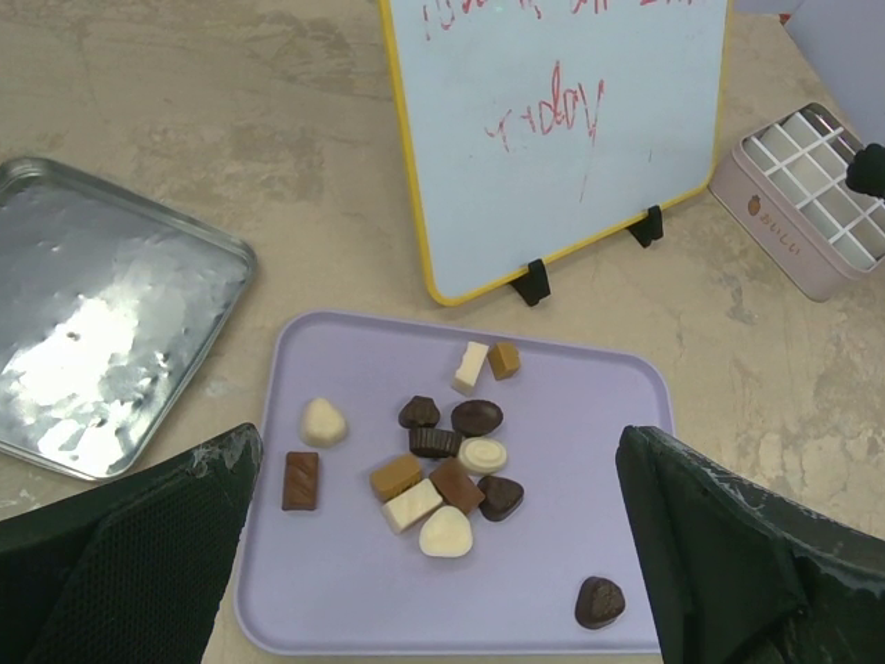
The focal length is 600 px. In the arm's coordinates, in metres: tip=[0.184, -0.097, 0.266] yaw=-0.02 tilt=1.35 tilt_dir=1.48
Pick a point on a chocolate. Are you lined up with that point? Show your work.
Chocolate: pixel (476, 418)
Going straight down, the gripper lands at: (352, 575)
Error right in the picture ≈ 0.072 m
Error up in the picture ≈ 0.101 m
Picture right, in the arm's axes = (cos(yaw), sin(yaw)) = (cos(-0.02), sin(-0.02)) = (1.000, -0.020)
Picture up, in the arm's axes = (-sin(yaw), cos(yaw)) = (0.020, 1.000)
Move = error right × picture right + error up × picture up = 0.072 × (1.000, -0.020) + 0.101 × (0.020, 1.000) = (0.074, 0.100) m
Goal = tip + move = (0.184, -0.097) + (0.074, 0.100) = (0.258, 0.003) m
Distance to move = √(0.074² + 0.100²) = 0.124 m
Lined up (within 0.02 m)? 0.124 ≥ 0.02, so no
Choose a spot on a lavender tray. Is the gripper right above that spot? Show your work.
Lavender tray: pixel (342, 594)
Going straight down, the gripper lands at: (352, 575)
Error right in the picture ≈ -0.005 m
Error up in the picture ≈ -0.011 m
Picture right, in the arm's axes = (cos(yaw), sin(yaw)) = (cos(-0.02), sin(-0.02)) = (1.000, -0.020)
Picture up, in the arm's axes = (-sin(yaw), cos(yaw)) = (0.020, 1.000)
Move = error right × picture right + error up × picture up = -0.005 × (1.000, -0.020) + (-0.011) × (0.020, 1.000) = (-0.005, -0.011) m
Goal = tip + move = (0.184, -0.097) + (-0.005, -0.011) = (0.179, -0.108) m
Distance to move = √((-0.005)² + (-0.011)²) = 0.012 m
Lined up (within 0.02 m)? 0.012 < 0.02, so yes
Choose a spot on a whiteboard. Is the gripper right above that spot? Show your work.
Whiteboard: pixel (557, 90)
Going straight down, the gripper lands at: (352, 575)
Error right in the picture ≈ 0.102 m
Error up in the picture ≈ 0.316 m
Picture right, in the arm's axes = (cos(yaw), sin(yaw)) = (cos(-0.02), sin(-0.02)) = (1.000, -0.020)
Picture up, in the arm's axes = (-sin(yaw), cos(yaw)) = (0.020, 1.000)
Move = error right × picture right + error up × picture up = 0.102 × (1.000, -0.020) + 0.316 × (0.020, 1.000) = (0.108, 0.314) m
Goal = tip + move = (0.184, -0.097) + (0.108, 0.314) = (0.292, 0.217) m
Distance to move = √(0.108² + 0.314²) = 0.332 m
Lined up (within 0.02 m)? 0.332 ≥ 0.02, so no
